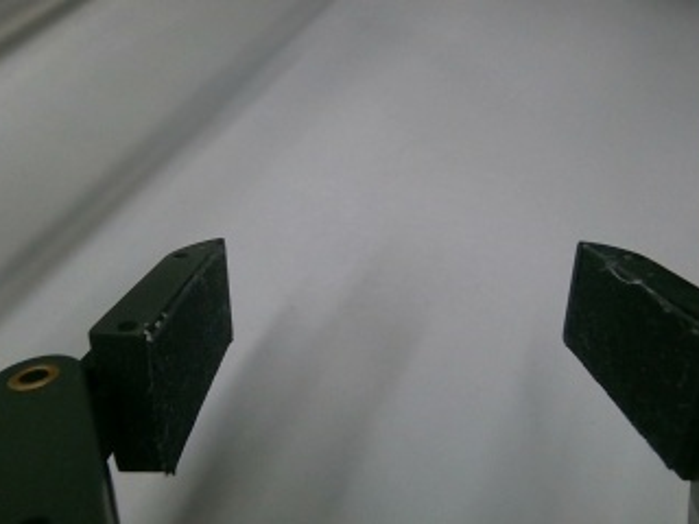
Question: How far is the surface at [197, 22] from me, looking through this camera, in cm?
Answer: The camera is 18.8 centimetres from the surface at [197, 22].

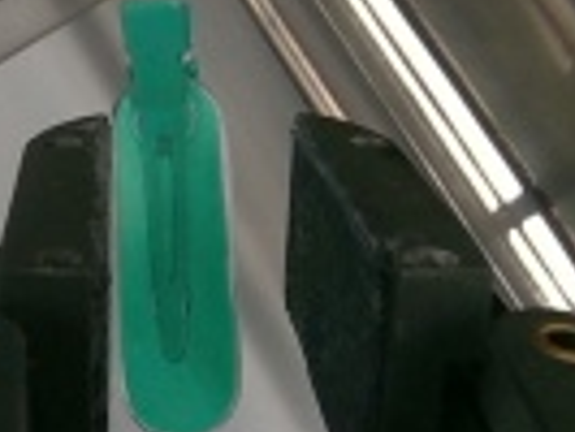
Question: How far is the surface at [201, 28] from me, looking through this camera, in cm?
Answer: The camera is 19.3 centimetres from the surface at [201, 28].

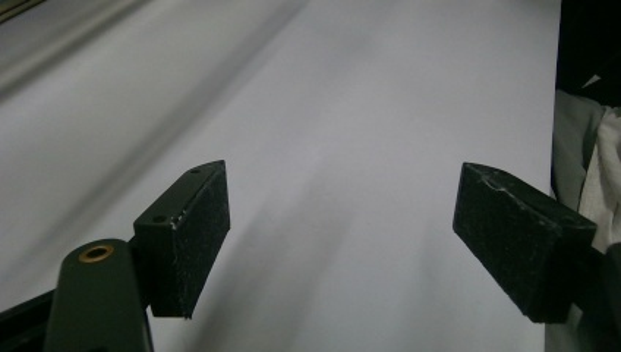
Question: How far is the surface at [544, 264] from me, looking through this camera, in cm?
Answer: The camera is 6.8 centimetres from the surface at [544, 264].

